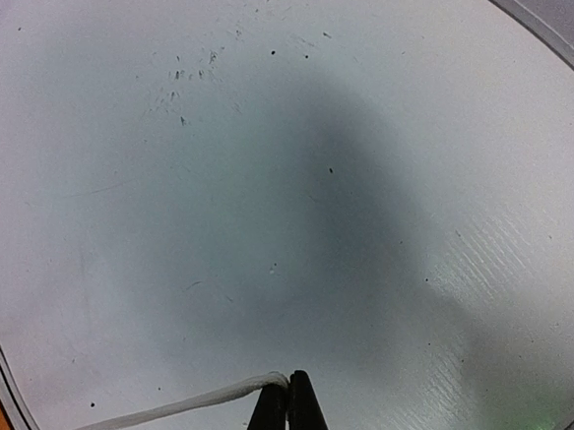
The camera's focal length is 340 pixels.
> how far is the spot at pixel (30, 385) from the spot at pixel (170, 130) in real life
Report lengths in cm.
26.6 cm.
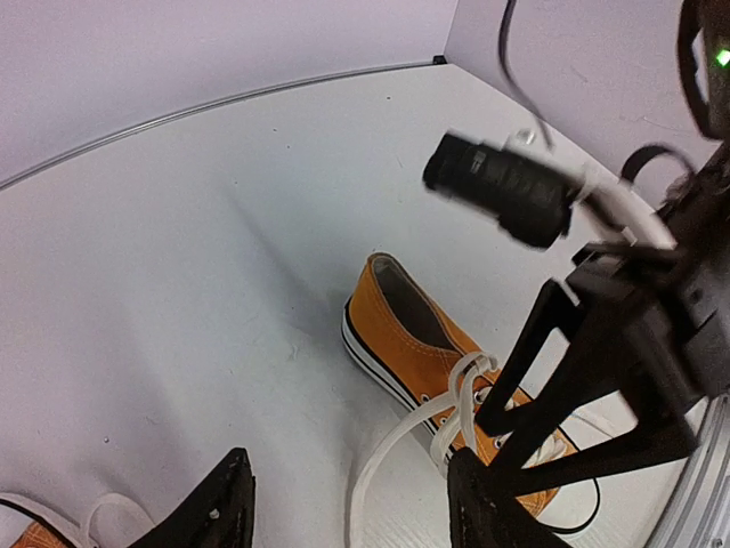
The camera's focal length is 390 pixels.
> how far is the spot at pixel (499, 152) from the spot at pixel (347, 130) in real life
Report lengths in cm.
39.9 cm.
